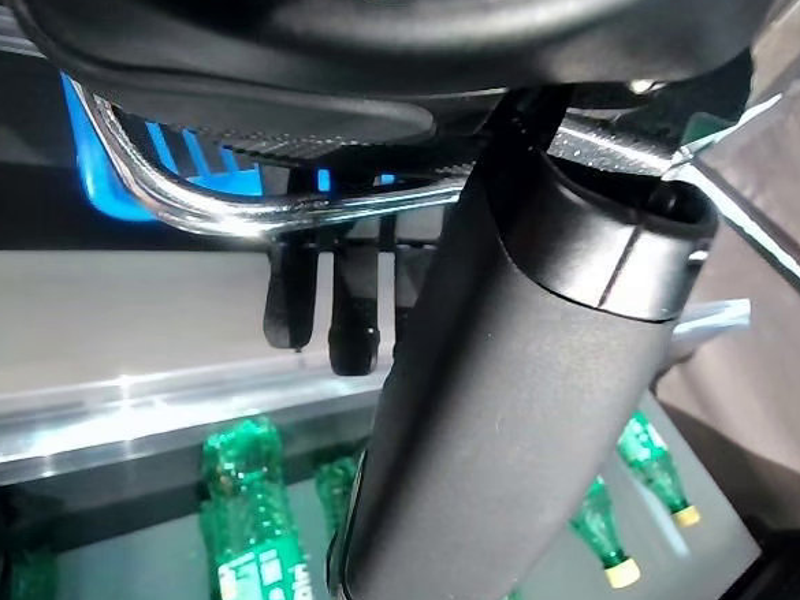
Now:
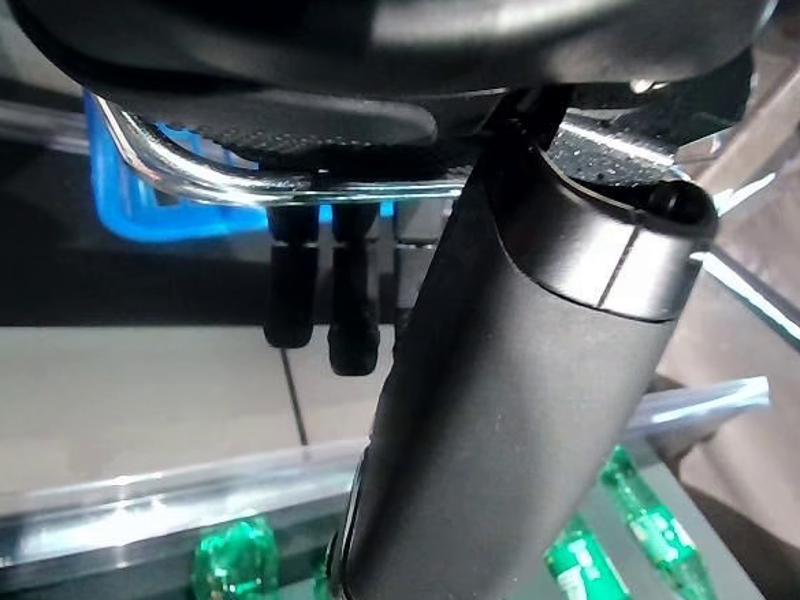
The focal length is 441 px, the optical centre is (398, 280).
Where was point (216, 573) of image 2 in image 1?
[225, 466]
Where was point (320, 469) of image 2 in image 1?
[317, 374]
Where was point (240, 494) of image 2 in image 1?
[242, 394]
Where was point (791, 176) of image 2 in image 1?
[797, 98]
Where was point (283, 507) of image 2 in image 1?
[285, 407]
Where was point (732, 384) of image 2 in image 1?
[714, 305]
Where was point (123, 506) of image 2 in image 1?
[129, 404]
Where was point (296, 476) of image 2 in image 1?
[296, 380]
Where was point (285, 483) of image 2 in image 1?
[285, 385]
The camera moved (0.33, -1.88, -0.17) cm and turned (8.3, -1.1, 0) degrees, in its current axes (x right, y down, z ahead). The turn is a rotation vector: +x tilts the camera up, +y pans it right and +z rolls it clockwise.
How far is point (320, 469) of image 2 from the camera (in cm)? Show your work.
Same point in image 1: (317, 374)
Lens distortion: small
Without the rotation = (317, 374) rotated by (-8.3, 1.1, 0) degrees = (322, 443)
Parallax in y = 443 - 469 = -26 px
Pixels from centre = 443 - 280 = 163 px
Depth = (focal length × move down - pixels from centre × move ahead) / parallax = (441 × (-1.88) - 163 × (-0.17)) / (-26) = (-829.08 - (-27.71)) / (-26) = -801.37 / (-26) = 30.8 cm
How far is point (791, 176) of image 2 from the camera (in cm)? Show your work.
Same point in image 1: (797, 98)
Lens distortion: small
Without the rotation = (797, 98) rotated by (-8.3, 1.1, 0) degrees = (793, 167)
Parallax in y = 167 - 176 = -9 px, too small to triangulate
Depth ≈ 74.6 cm
